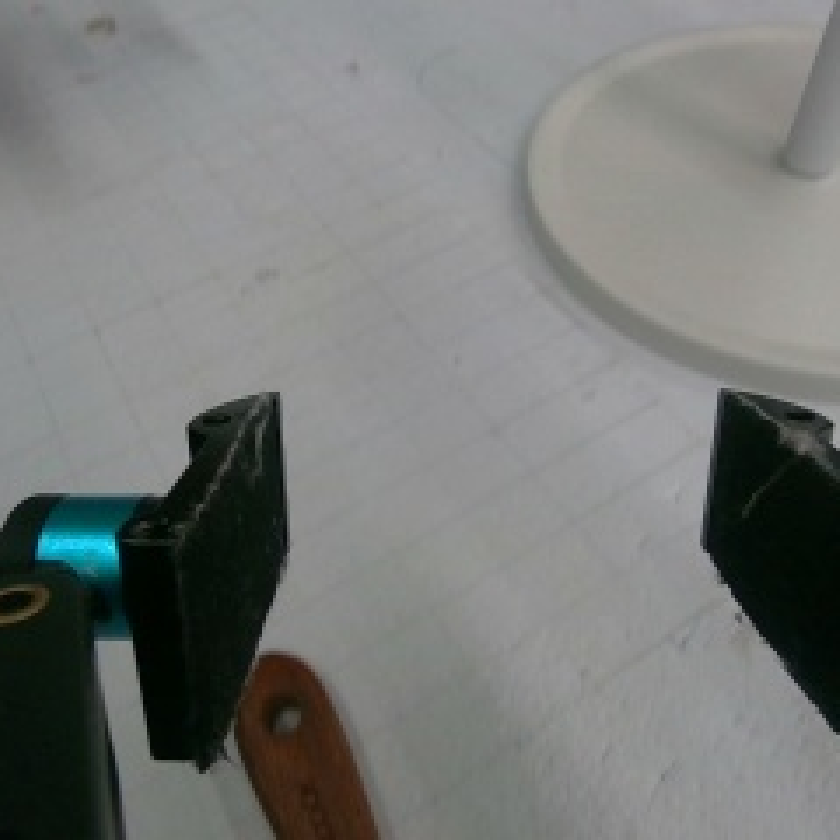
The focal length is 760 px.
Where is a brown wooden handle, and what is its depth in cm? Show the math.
Location: (288, 726)
Edges: (246, 771), (346, 738)
Apparent size = sqrt((346 - 246)^2 + (771 - 738)^2) = 105 px
Physical size: about 2.4 cm
Depth = focal length * physical size / apparent size = 760 * 2.4 / 105 = 17.4 cm
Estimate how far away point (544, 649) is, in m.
0.20
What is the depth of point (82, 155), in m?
0.34
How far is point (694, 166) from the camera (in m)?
0.29
